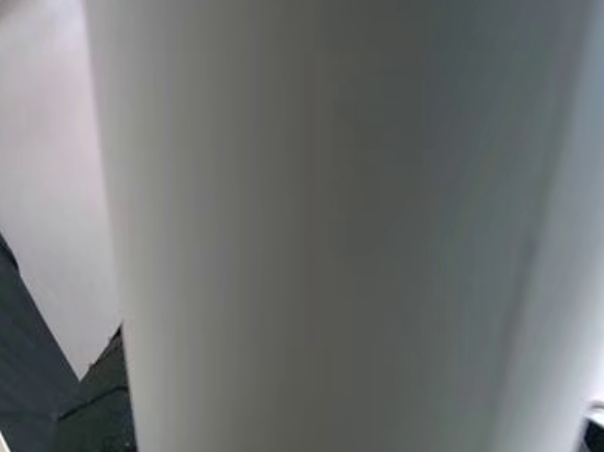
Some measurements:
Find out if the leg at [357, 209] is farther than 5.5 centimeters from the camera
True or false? False
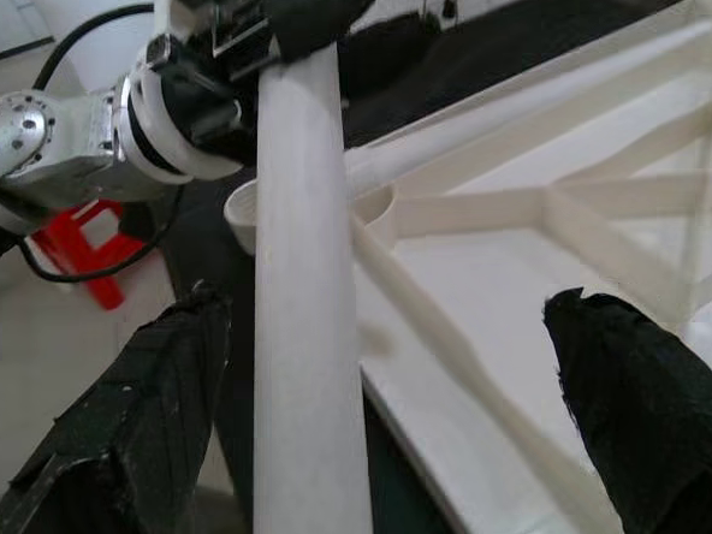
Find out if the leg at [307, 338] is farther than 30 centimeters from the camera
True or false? False
